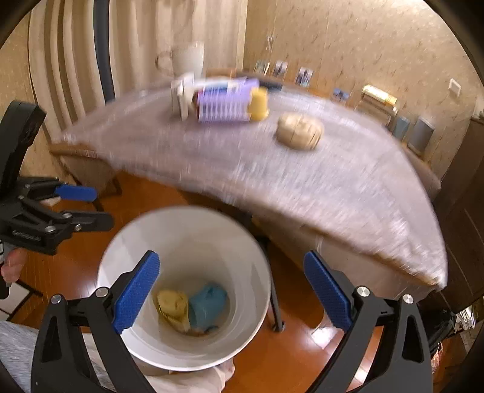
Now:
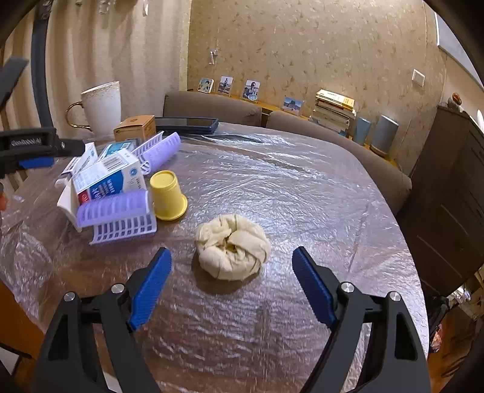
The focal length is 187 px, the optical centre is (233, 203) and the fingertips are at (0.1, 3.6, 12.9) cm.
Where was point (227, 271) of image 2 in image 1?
[298, 134]
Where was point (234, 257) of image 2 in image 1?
[302, 129]
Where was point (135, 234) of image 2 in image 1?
[234, 119]
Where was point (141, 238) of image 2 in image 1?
[238, 123]
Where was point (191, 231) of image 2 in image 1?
[272, 124]
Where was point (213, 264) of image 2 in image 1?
[290, 130]
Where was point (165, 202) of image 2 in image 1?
[258, 104]
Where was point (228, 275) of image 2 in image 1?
[298, 138]
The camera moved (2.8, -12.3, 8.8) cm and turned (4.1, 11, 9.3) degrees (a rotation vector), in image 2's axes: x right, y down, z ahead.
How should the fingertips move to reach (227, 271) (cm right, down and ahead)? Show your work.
Same point in image 1: (298, 134)
Lens distortion: too large to triangulate
Depth by eye ~ 12.7 cm
Right of the camera ~ -0.5 cm
Down from the camera ~ 4.8 cm
From the fingertips = (right, down, depth) - fingertips = (-0.5, 4.8, 12.7) - (0.1, 3.6, 12.9) = (-0.6, 1.2, -0.2) cm
Between the fingers? maybe
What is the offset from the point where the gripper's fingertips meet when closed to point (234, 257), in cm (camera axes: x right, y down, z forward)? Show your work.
Same point in image 1: (302, 129)
Lens distortion: too large to triangulate
Depth by eye ~ 13.3 cm
Right of the camera = (x - centre x) * depth / focal length = (234 - 233) * 13.3 / 187 = 0.1 cm
Down from the camera = (y - centre y) * depth / focal length = (257 - 203) * 13.3 / 187 = 3.8 cm
From the fingertips = (right, down, depth) - fingertips = (0.1, 3.8, 13.3) - (0.1, 3.6, 12.9) = (0.0, 0.2, 0.4) cm
Between the fingers? yes
